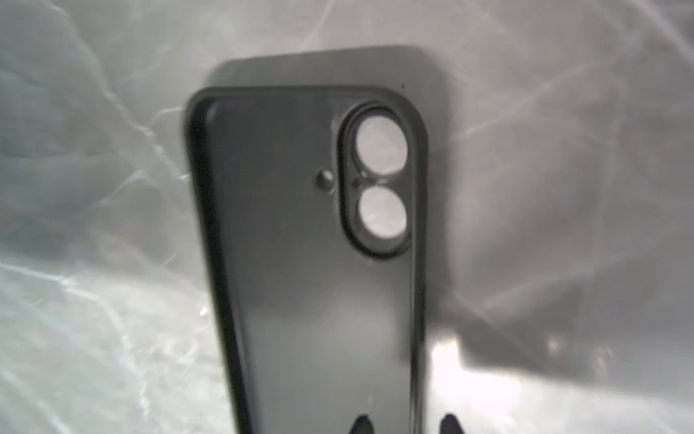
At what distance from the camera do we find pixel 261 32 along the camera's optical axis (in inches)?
4.18

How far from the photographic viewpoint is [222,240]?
0.13 meters

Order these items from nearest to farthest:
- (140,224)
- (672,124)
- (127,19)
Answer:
(672,124) → (127,19) → (140,224)

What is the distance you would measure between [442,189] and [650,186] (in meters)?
0.05

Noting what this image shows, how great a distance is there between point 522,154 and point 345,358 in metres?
0.09

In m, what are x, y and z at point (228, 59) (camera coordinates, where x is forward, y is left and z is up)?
(0.113, 0.034, 0.044)

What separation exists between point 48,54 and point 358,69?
11.7 cm

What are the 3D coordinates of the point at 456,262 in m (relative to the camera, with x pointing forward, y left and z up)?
(0.098, -0.033, -0.013)

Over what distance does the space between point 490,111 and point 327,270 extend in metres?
0.07

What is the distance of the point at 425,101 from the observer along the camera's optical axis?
0.09 metres

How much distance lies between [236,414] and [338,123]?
12.0 cm

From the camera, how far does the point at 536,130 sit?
8.1cm

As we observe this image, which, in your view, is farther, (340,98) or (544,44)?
(340,98)

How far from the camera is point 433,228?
0.10 metres

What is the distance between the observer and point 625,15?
6.9cm

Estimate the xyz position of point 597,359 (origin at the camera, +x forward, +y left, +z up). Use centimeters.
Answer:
(8.7, -7.1, -3.8)

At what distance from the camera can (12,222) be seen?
0.586ft

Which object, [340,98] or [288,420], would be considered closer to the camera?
[340,98]

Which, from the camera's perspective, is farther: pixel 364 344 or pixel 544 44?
pixel 364 344

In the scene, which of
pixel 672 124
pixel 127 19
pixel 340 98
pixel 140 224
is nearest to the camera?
pixel 672 124

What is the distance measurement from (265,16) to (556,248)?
101mm

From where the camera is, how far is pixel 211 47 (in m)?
0.11

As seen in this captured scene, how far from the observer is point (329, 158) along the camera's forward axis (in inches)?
4.19
